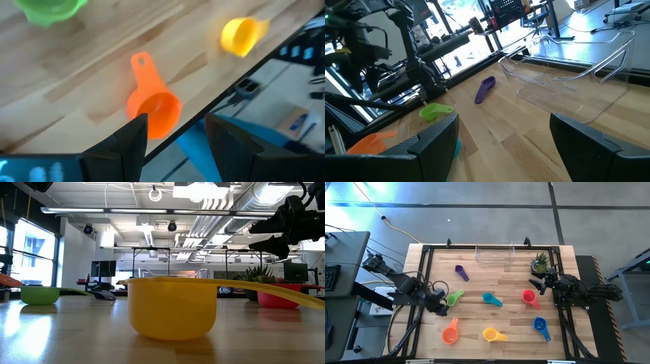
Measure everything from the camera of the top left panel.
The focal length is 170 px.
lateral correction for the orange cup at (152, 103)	left
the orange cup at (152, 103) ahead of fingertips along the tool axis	0.18 m
